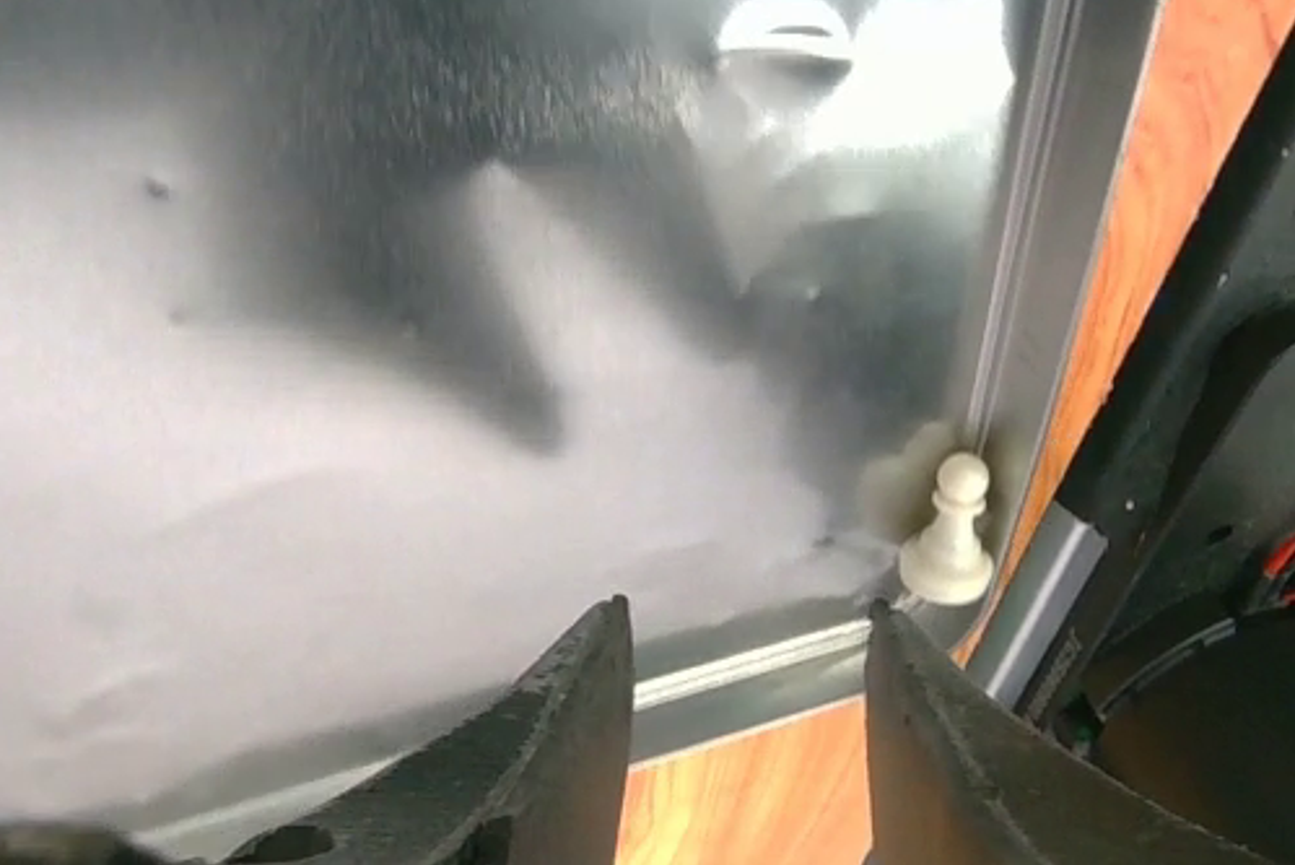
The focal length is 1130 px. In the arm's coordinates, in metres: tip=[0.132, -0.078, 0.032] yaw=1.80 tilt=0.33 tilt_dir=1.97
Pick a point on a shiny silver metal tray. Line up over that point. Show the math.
Shiny silver metal tray: at (346, 258)
Going straight down, the gripper lands at: (692, 481)
Gap right in the image ~ -0.038 m
Gap up in the image ~ 0.050 m
Image right, in the arm's axes = (cos(yaw), sin(yaw)) = (cos(1.80), sin(1.80)) = (-0.227, 0.974)
Image up, in the arm's axes = (-sin(yaw), cos(yaw)) = (-0.974, -0.227)
Move = gap right * image right + gap up * image up = -0.038 * (-0.227, 0.974) + 0.050 * (-0.974, -0.227) = (-0.040, -0.048) m
New position = tip + move = (0.132, -0.078) + (-0.040, -0.048) = (0.092, -0.126) m
Length of the move = sqrt((-0.040)**2 + (-0.048)**2) = 0.062 m
Lined up before the move (within 0.02 m)? 0.062 >= 0.02, so no
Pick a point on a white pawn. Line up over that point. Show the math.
White pawn: at (943, 557)
Going straight down, the gripper lands at: (692, 481)
Gap right in the image ~ 0.039 m
Gap up in the image ~ -0.018 m
Image right, in the arm's axes = (cos(yaw), sin(yaw)) = (cos(1.80), sin(1.80)) = (-0.227, 0.974)
Image up, in the arm's axes = (-sin(yaw), cos(yaw)) = (-0.974, -0.227)
Move = gap right * image right + gap up * image up = 0.039 * (-0.227, 0.974) + (-0.018) * (-0.974, -0.227) = (0.009, 0.042) m
New position = tip + move = (0.132, -0.078) + (0.009, 0.042) = (0.141, -0.036) m
Length of the move = sqrt(0.009**2 + 0.042**2) = 0.043 m
Lined up before the move (within 0.02 m)? 0.043 >= 0.02, so no
